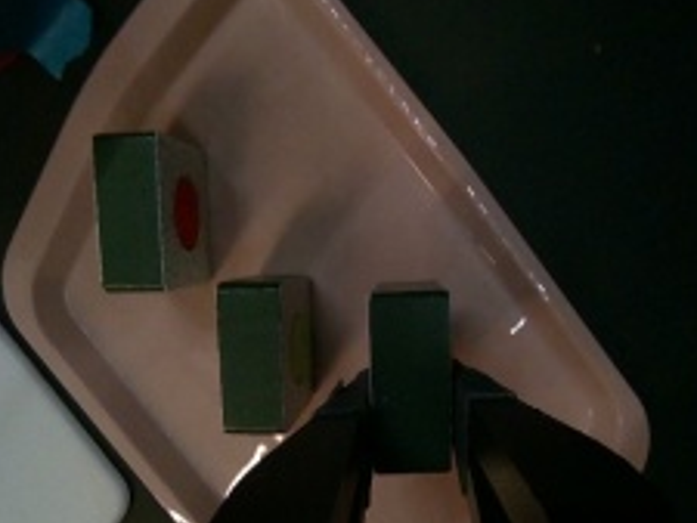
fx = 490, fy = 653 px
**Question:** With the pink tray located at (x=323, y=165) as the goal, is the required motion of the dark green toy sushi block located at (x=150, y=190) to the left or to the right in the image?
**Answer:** Right

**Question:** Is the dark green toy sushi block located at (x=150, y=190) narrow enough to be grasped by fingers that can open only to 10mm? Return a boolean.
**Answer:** False

